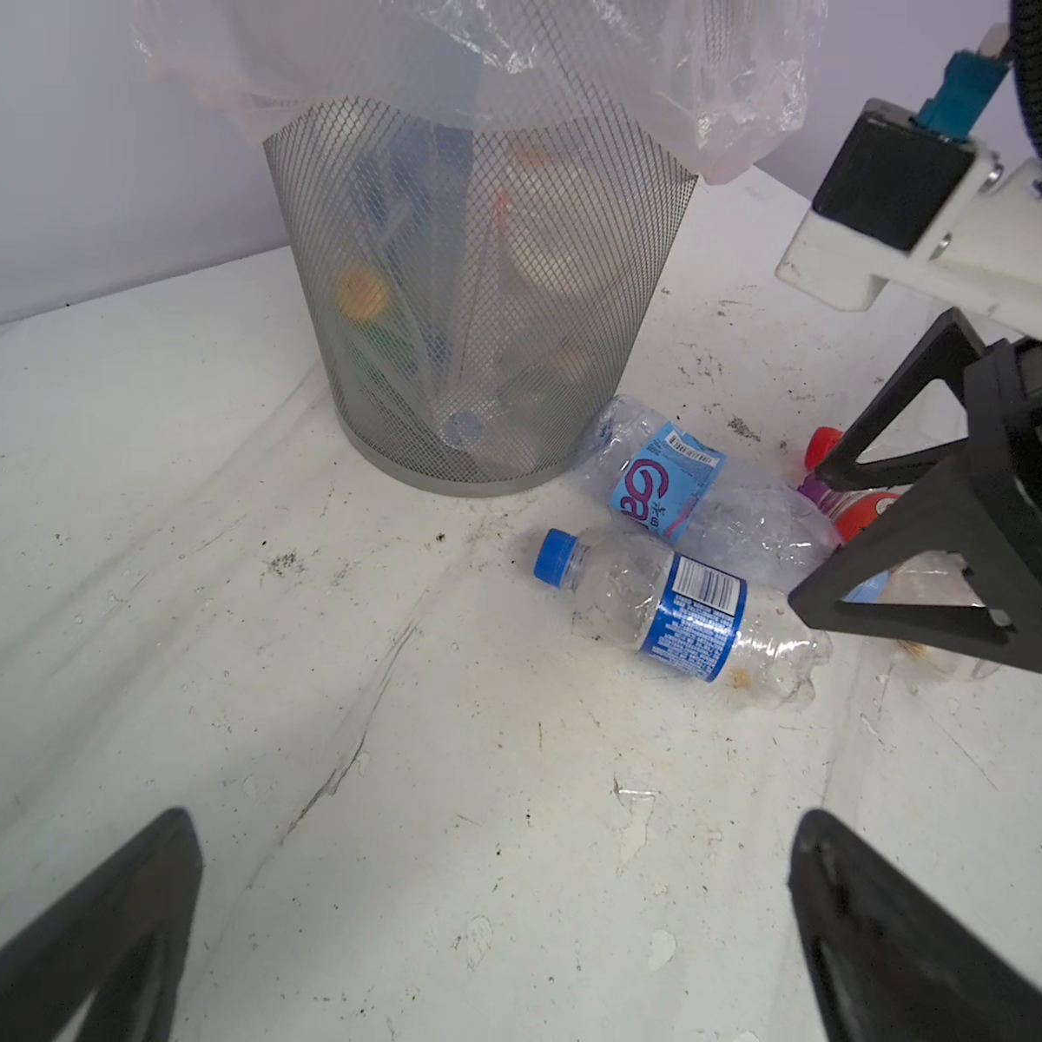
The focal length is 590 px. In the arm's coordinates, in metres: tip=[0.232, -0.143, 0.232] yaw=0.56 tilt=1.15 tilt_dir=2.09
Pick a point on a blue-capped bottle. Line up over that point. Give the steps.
Blue-capped bottle: at (657, 602)
Where the gripper would land: (460, 962)
Gap right in the picture ≈ 0.101 m
Gap up in the picture ≈ 0.142 m
Picture right, in the arm's axes = (cos(yaw), sin(yaw)) = (cos(0.56), sin(0.56)) = (0.847, 0.531)
Picture up, in the arm's axes = (-sin(yaw), cos(yaw)) = (-0.531, 0.847)
Move = gap right × picture right + gap up × picture up = 0.101 × (0.847, 0.531) + 0.142 × (-0.531, 0.847) = (0.010, 0.174) m
Target = tip + move = (0.232, -0.143) + (0.010, 0.174) = (0.242, 0.031) m
Length of the move = √(0.010² + 0.174²) = 0.174 m
Lined up before the move (within 0.02 m)? 0.174 ≥ 0.02, so no
